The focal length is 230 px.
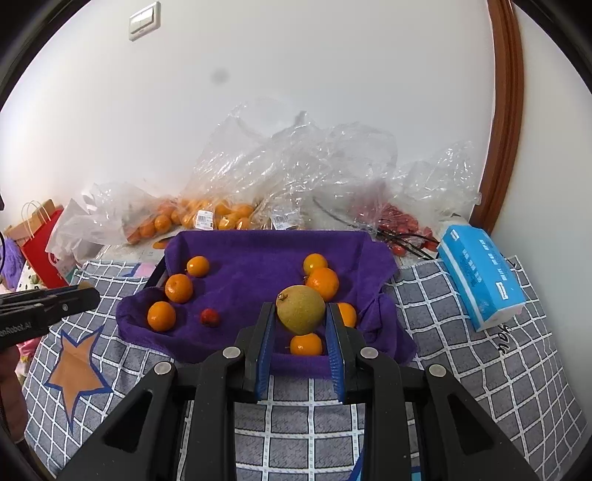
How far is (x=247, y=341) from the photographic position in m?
0.085

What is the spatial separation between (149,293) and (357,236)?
1.043 ft

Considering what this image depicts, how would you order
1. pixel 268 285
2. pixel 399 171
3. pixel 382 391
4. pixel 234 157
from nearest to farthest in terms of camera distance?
pixel 382 391 < pixel 268 285 < pixel 234 157 < pixel 399 171

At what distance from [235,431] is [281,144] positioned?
1.380ft

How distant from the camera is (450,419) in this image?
0.041 m

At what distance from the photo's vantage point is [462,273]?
0.259 meters

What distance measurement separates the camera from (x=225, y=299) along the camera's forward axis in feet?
0.966

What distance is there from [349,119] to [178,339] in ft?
1.471

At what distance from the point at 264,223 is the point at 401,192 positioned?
0.870 ft

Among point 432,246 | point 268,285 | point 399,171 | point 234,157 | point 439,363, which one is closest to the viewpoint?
point 439,363

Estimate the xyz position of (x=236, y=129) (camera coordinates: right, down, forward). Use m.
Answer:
(-0.101, -0.195, 0.317)

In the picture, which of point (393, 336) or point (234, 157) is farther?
point (234, 157)

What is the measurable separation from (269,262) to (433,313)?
9.77 inches

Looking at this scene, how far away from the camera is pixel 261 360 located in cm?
7.4

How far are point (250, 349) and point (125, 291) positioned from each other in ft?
1.195

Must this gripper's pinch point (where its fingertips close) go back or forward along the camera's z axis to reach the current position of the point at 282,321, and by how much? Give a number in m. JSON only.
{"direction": "back", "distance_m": 0.020}

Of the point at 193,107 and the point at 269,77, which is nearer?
the point at 269,77

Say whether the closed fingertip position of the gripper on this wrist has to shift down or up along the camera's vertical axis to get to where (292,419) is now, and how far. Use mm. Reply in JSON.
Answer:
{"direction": "down", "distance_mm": 127}

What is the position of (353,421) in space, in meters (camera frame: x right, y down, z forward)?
(0.051, 0.162, 0.169)

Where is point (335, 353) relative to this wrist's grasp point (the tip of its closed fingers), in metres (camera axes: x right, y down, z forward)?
(0.012, 0.003, -0.047)

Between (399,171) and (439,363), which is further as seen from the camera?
(399,171)

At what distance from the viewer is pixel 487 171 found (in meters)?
0.387

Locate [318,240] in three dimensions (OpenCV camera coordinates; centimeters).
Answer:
(2.8, -1.7, 34.8)

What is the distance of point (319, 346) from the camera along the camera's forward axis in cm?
21.9

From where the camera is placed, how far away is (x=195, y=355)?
21.4 centimetres

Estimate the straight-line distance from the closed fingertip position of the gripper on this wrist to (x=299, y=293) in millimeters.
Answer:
24

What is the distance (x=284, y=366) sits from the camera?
20.5cm
